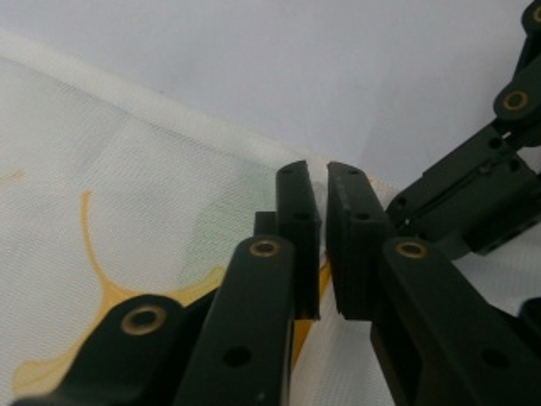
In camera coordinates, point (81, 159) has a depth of 11.9 centimeters.
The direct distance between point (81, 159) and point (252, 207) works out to 5.6 centimeters.
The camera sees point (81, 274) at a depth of 10.4 centimeters.
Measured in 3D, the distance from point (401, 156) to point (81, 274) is 10.8 centimeters.
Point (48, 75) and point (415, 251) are 13.3 centimeters apart.
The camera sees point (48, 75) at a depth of 13.0 centimeters.
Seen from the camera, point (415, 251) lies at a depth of 6.0 centimeters.
